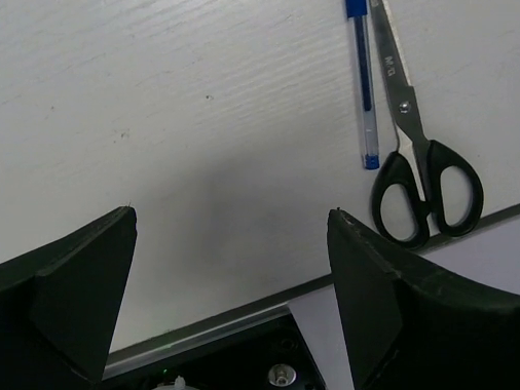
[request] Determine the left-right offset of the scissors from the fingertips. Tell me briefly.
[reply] For the scissors: 4 in right.
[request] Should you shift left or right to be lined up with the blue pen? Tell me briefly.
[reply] Hmm, right.
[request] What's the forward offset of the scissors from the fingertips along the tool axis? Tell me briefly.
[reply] Roughly 3 in.
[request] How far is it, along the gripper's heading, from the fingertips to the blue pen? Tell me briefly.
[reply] Still 4 in.
